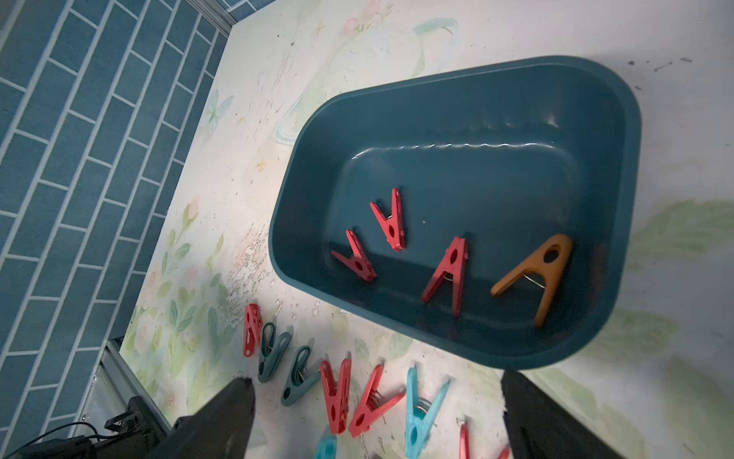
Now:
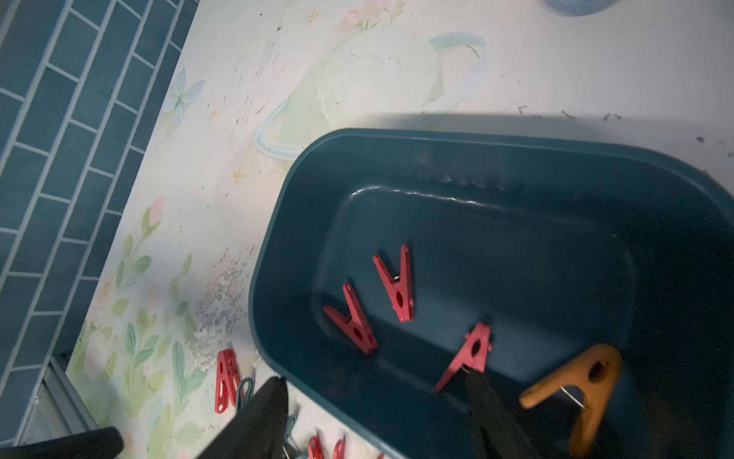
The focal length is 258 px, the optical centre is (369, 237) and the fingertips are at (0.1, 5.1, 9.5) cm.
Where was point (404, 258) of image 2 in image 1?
[394, 199]
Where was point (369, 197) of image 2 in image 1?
[366, 159]
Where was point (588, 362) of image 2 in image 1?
[544, 248]
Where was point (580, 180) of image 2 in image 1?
[521, 98]
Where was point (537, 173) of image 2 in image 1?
[490, 101]
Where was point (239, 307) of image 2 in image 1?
[262, 269]
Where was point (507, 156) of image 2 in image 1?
[466, 88]
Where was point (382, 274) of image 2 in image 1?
[377, 214]
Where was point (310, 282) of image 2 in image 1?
[320, 235]
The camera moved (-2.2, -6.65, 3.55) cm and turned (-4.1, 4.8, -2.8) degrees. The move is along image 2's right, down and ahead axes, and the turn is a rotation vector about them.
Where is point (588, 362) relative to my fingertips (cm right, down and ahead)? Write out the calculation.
Match in image 1: (544, 248)
Lens distortion: small
With the camera's turn undone = (544, 248) rotated by (4.1, -4.8, 2.8) degrees = (514, 237)
Shift in y = 237 - 362 = -125 px
Pixels from centre = 237 - 237 = 0 px
Depth = (focal length * move down - pixels from centre * move ahead) / shift = (258 * (-6.65) - 0 * 3.55) / (-125) = (-1715.7 - 0) / (-125) = -1715.7 / (-125) = 13.7 cm
Right of the camera ≈ 11.6 cm
Down from the camera ≈ 6.2 cm
From the fingertips = (right, down, depth) - fingertips = (11.6, 6.2, 13.7) - (0.1, 5.1, 9.5) = (11.5, 1.1, 4.2) cm
Between the fingers? no
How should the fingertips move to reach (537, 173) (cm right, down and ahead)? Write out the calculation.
Match in image 1: (490, 101)
Lens distortion: small, but non-square pixels can throw off triangulation
Depth by eye ≈ 15.2 cm
Right of the camera ≈ 9.9 cm
Down from the camera ≈ -3.5 cm
From the fingertips = (right, down, depth) - fingertips = (9.9, -3.5, 15.2) - (0.1, 5.1, 9.5) = (9.8, -8.6, 5.7) cm
Between the fingers? no
